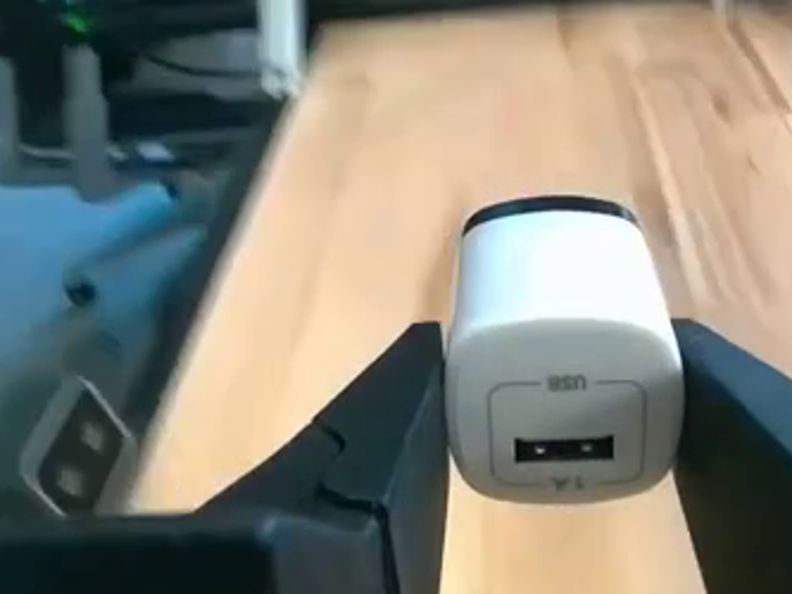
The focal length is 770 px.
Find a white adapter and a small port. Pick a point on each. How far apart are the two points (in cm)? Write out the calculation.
White adapter: at (562, 364), depth ≈ 9.0 cm
Small port: at (531, 447), depth ≈ 9.4 cm
Gap in the image plane ≈ 1.2 cm
Depth gap = 9.4 − 9.0 = 0.4 cm
Straight-line distance = √(gap in the image plane² + depth gap²) = √(1.2² + 0.4²) = 1.3 cm
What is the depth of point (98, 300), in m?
1.625
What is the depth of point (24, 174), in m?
1.288
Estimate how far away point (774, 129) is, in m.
0.445
